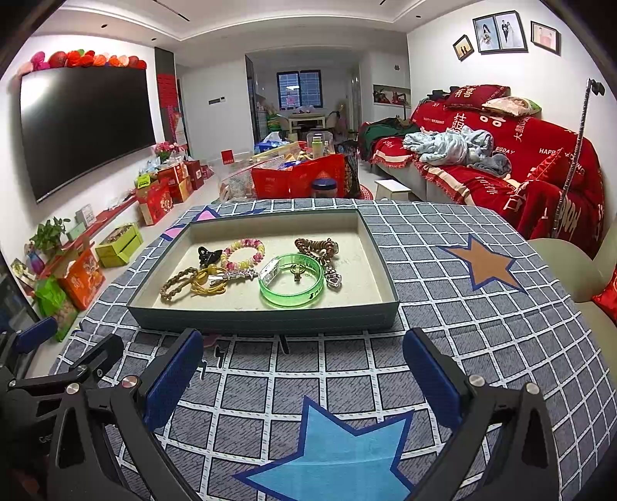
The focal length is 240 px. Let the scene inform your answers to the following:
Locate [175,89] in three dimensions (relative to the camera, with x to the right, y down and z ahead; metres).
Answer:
(-2.022, -2.784, 2.621)

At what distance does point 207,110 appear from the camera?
369.5 cm

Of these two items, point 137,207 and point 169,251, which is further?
point 137,207

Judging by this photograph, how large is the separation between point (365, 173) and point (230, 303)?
277.5 cm

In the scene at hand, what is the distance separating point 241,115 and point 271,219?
4708 millimetres

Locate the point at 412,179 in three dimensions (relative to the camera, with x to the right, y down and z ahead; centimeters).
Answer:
(83.0, -63.3, 156.9)

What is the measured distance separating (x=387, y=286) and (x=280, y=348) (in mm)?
123

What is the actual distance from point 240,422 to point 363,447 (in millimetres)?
94

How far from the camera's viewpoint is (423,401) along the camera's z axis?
0.488 feet

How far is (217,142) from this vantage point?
4.11m

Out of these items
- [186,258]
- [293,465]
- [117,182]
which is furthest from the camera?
[117,182]

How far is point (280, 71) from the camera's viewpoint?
14.135ft

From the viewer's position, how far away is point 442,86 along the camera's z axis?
1.87 meters

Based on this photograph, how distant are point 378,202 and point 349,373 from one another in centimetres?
37.4

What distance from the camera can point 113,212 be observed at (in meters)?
1.50

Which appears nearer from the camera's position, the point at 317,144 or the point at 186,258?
the point at 186,258

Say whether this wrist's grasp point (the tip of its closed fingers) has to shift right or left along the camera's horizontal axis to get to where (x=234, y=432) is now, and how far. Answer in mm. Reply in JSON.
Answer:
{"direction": "left", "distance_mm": 53}

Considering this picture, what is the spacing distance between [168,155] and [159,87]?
1212mm

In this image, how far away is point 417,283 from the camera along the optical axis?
0.27 meters

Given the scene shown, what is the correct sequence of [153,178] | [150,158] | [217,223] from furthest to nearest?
[150,158] > [153,178] > [217,223]

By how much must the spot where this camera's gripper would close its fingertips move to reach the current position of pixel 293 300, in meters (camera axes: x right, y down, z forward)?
(-0.010, 0.002, 0.114)

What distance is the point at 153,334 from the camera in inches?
8.76

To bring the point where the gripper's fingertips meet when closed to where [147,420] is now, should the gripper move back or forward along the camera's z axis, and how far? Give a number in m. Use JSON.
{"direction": "back", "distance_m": 0.083}

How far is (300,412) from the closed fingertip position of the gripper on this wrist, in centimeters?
8.3

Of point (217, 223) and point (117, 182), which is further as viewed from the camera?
point (117, 182)

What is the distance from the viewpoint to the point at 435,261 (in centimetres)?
29.7

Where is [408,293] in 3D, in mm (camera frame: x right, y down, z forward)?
(122, 34, 252)
